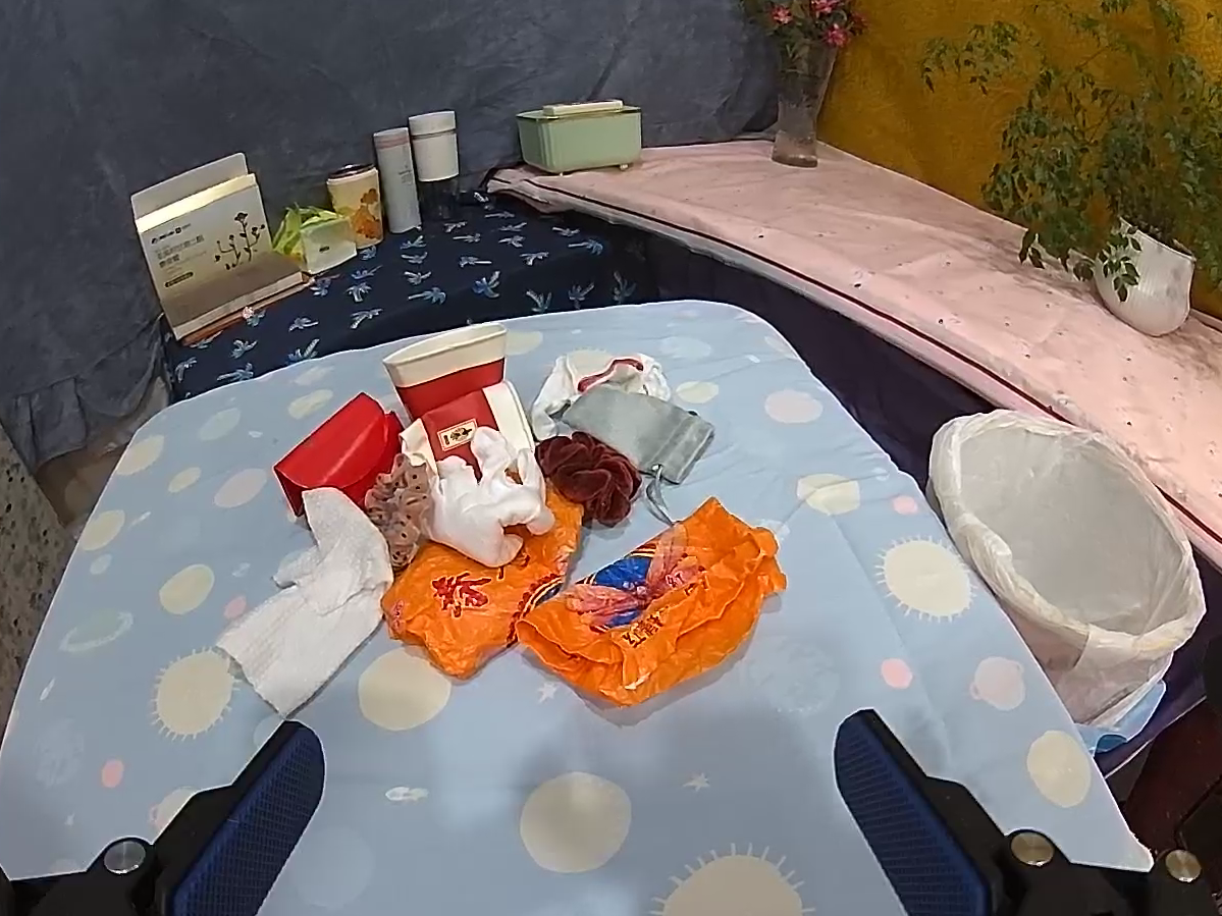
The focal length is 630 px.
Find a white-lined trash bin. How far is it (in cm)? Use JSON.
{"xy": [1072, 547], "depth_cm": 45.5}
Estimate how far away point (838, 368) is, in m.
0.800
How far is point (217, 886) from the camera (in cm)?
6.6
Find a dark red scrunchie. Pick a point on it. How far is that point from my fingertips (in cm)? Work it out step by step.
Where the fingertips would meet: pixel (572, 699), depth ~ 13.1 cm
Dark red scrunchie: pixel (587, 476), depth ~ 36.8 cm
Forward = object depth - fingertip depth = 36.8 - 13.1 = 23.7 cm
Right of the fingertips ~ 0.8 cm
Down from the fingertips ~ -7.0 cm
Distance = sqrt(forward**2 + right**2 + down**2) = sqrt(23.7**2 + 0.8**2 + (-7.0)**2) = 24.7 cm
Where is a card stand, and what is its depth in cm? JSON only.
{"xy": [205, 247], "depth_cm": 78.6}
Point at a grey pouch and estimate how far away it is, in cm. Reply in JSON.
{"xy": [642, 431], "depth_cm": 44.0}
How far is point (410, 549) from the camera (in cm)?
35.7
